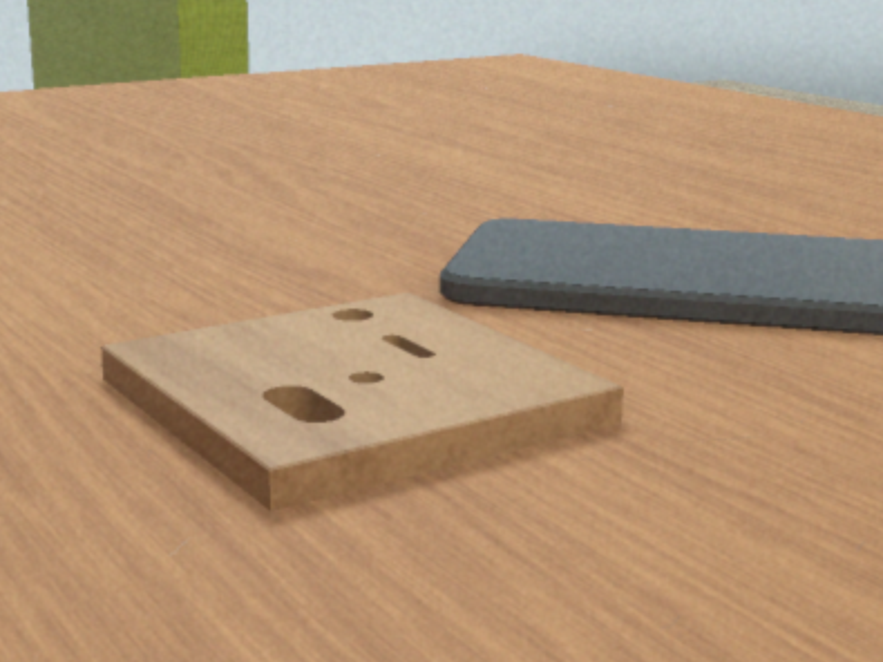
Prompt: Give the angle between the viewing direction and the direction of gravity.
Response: 72°

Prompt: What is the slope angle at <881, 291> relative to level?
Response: 0°

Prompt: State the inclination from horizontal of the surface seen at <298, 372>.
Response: 0°

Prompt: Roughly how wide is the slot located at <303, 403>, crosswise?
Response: 0.5 inches

